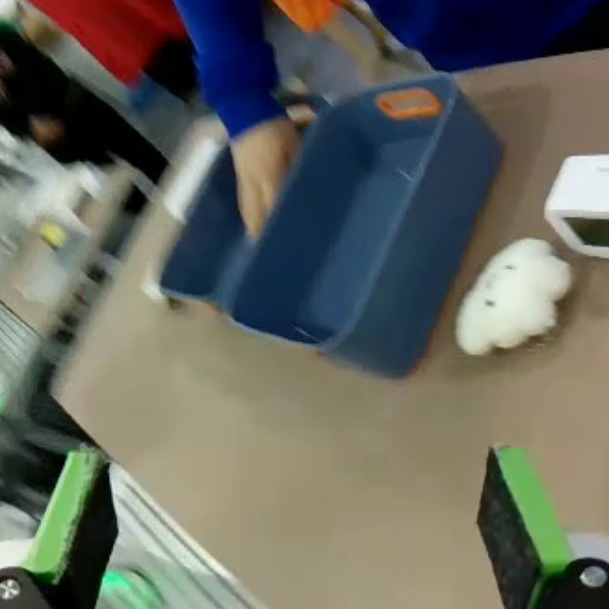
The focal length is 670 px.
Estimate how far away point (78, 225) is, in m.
2.04
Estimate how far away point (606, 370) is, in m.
0.43
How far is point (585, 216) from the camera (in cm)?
43.0
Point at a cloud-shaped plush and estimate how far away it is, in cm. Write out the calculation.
Pixel: (509, 305)
Endpoints: (480, 354), (552, 247)
Size in the image = √((552 − 480)² + (354 − 247)²) = 129 px
Physical size ≈ 9.9 cm
Distance from the camera = focal length × physical size / size in the image = 670 × 9.9 / 129 = 51.4 cm
